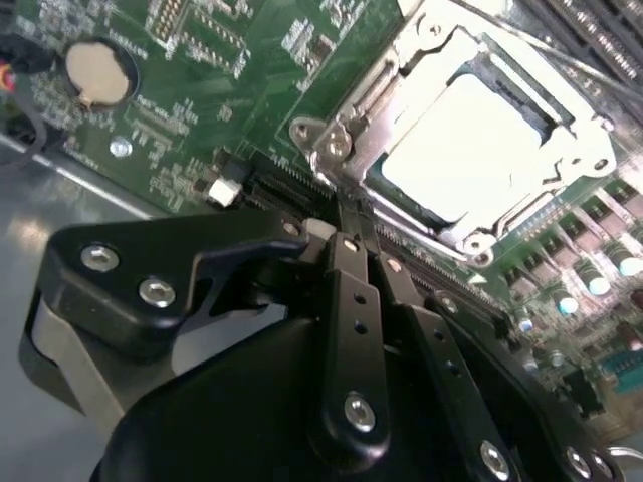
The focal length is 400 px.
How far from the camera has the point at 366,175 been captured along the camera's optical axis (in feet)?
0.475

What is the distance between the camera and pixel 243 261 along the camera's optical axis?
3.98 inches

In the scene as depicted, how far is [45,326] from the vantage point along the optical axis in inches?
2.79

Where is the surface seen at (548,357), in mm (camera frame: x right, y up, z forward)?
(120, -62, 207)

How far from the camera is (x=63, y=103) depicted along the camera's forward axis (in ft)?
0.465

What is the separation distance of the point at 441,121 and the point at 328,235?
0.173 ft

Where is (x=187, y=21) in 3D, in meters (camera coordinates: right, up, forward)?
(-0.042, 0.069, 0.124)

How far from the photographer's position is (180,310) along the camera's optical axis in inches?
2.73

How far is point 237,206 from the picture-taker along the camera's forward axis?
0.510ft

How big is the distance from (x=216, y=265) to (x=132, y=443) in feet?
0.142

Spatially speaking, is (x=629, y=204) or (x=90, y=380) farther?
(x=629, y=204)

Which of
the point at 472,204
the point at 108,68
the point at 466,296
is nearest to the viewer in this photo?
the point at 108,68

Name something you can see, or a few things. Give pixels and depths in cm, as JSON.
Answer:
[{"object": "round silver coin battery", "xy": [98, 73], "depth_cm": 12.9}]

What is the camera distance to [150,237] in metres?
0.081

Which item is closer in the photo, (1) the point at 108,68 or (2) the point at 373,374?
(2) the point at 373,374

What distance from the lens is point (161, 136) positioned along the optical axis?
0.482ft

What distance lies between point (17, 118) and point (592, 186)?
0.212 metres

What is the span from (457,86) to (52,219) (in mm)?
142
